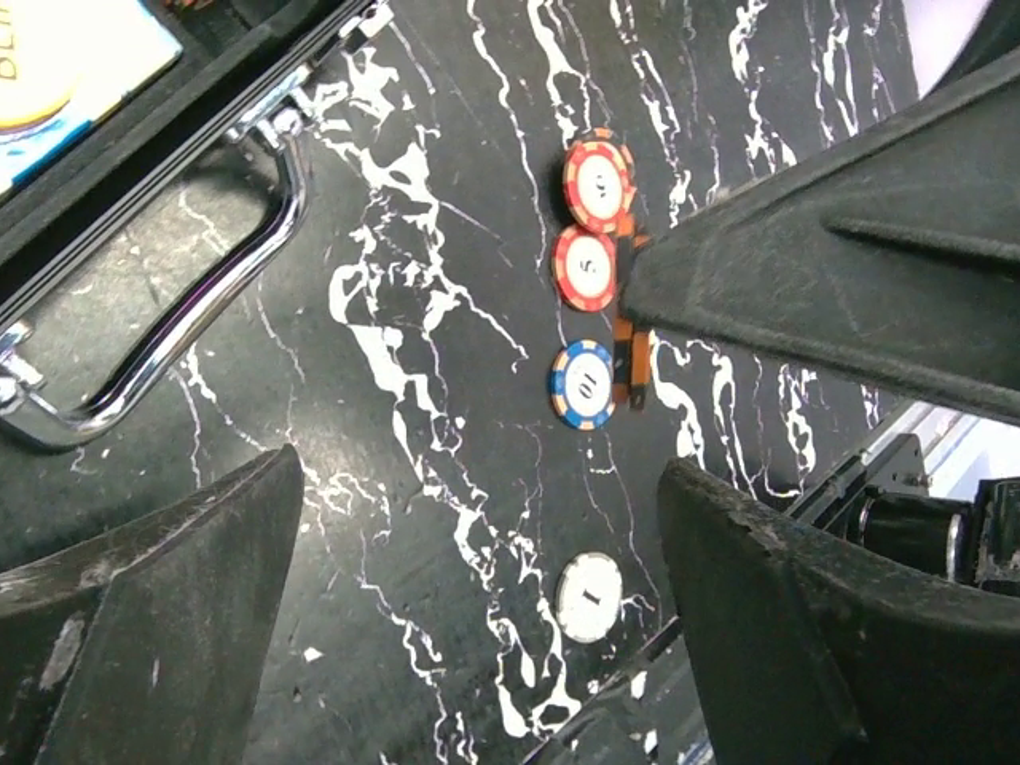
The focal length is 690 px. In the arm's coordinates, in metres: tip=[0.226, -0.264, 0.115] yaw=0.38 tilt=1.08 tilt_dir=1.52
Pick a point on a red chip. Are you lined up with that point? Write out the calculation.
Red chip: at (598, 187)
Where the gripper would land, going straight down: (290, 455)
Offset right in the picture ≈ 0.132 m
Offset up in the picture ≈ 0.115 m
Picture right, in the arm's axes = (cos(yaw), sin(yaw)) = (cos(0.38), sin(0.38)) = (0.929, 0.371)
Picture up, in the arm's axes = (-sin(yaw), cos(yaw)) = (-0.371, 0.929)
Move = offset right * picture right + offset up * picture up = 0.132 * (0.929, 0.371) + 0.115 * (-0.371, 0.929) = (0.080, 0.156) m
Goal = tip + move = (0.226, -0.264) + (0.080, 0.156) = (0.306, -0.108) m
Length of the move = sqrt(0.080^2 + 0.156^2) = 0.175 m
Lined up (within 0.02 m)? 0.175 >= 0.02, so no
